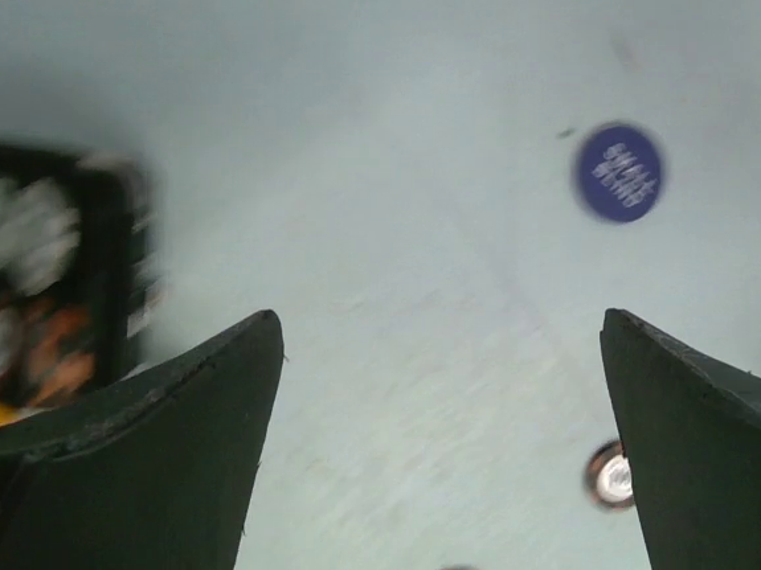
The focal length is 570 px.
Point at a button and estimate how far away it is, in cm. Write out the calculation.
Location: (617, 172)
Endpoints: (619, 123), (619, 222)
Size in pixels = 222 - 123 = 99 px
Real size: about 4.9 cm
Distance from the camera = focal length * real size / size in pixels = 570 * 4.9 / 99 = 28.2 cm
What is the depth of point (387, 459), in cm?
28.0
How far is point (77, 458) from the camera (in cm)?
6.6
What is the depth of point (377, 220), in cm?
26.2
